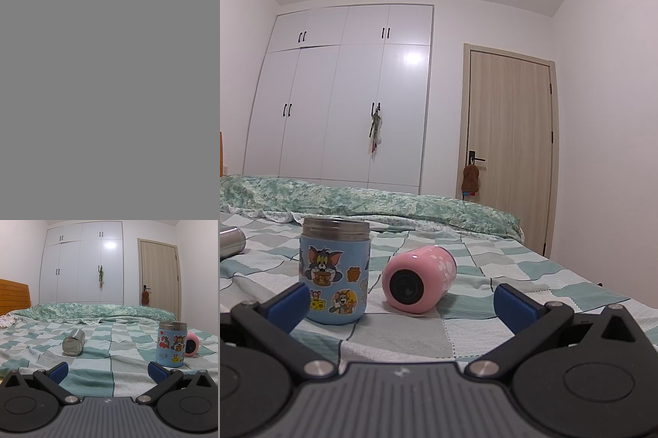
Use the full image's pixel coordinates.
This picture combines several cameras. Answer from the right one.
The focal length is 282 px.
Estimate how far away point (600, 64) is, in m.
1.465
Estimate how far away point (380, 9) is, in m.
2.247
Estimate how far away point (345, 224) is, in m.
0.289
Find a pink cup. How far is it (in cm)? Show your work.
Position in the image: (420, 280)
Edge pixels: (411, 250), (429, 309)
Size in the image = √((429 - 411)² + (309 - 250)²) = 62 px
True size ≈ 7.7 cm
Depth = focal length · true size / size in the image = 282 · 7.7 / 62 = 35.0 cm
